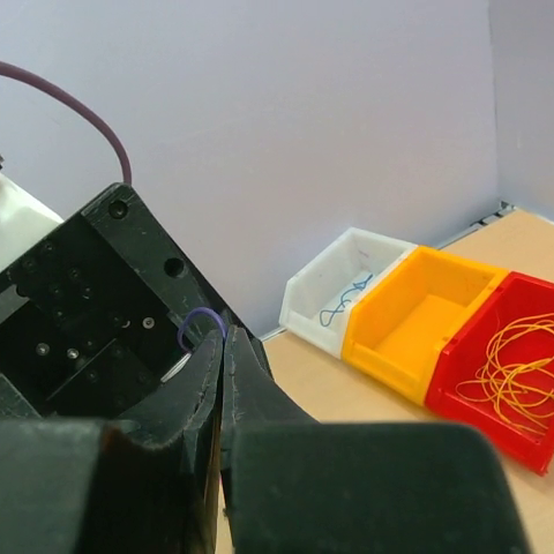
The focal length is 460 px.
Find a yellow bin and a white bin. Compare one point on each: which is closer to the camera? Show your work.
Yellow bin: at (411, 314), depth ~ 61.6 cm
White bin: at (322, 293), depth ~ 68.1 cm
Compare the depths: 61.6 < 68.1
Closer: yellow bin
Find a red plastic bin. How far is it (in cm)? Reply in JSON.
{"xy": [522, 294], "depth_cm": 50.0}
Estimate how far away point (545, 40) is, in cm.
53.7
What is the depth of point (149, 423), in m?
0.074
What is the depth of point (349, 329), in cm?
56.4
